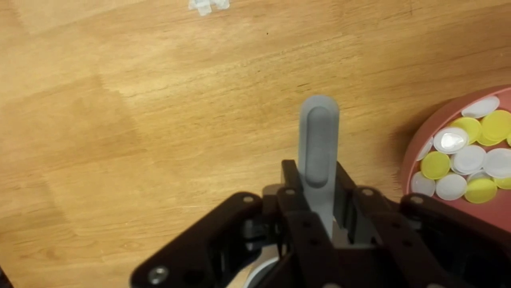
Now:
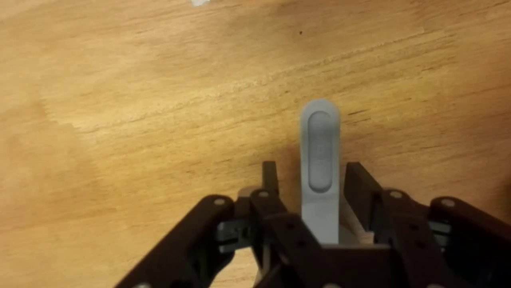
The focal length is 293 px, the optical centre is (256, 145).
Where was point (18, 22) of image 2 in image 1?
[86, 23]
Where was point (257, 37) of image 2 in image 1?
[240, 36]
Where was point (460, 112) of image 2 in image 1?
[366, 85]
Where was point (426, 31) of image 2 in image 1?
[343, 34]
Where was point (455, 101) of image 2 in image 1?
[362, 78]
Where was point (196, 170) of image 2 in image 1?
[200, 122]
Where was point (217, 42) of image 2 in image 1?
[215, 38]
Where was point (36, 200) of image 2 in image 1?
[92, 143]
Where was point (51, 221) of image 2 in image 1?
[101, 158]
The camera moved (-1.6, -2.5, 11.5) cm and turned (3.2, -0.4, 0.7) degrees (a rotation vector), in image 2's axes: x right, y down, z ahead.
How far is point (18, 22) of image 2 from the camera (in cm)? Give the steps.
Same point in image 1: (86, 23)
Lens distortion: small
Corrected for the turn = (86, 23) rotated by (-3.2, 0.4, -0.7) degrees = (91, 44)
Parallax in x = 91 - 18 = 73 px
Pixels from centre = 91 - 256 = -165 px
Depth = (focal length · move right - pixels from centre · move ahead) / parallax = (293 · (-1.6) - (-165) · 11.5) / 73 = (-468.8 - (-1897.5)) / 73 = 1428.7 / 73 = 19.6 cm
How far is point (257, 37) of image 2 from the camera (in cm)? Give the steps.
Same point in image 1: (240, 36)
Lens distortion: small
Corrected for the turn = (240, 36) rotated by (-3.2, 0.4, -0.7) degrees = (241, 54)
Parallax in y = 54 - 37 = 17 px
Pixels from centre = 54 - 145 = -91 px
Depth = (focal length · move down - pixels from centre · move ahead) / parallax = (293 · (-2.5) - (-91) · 11.5) / 17 = (-732.5 - (-1046.5)) / 17 = 314 / 17 = 18.5 cm
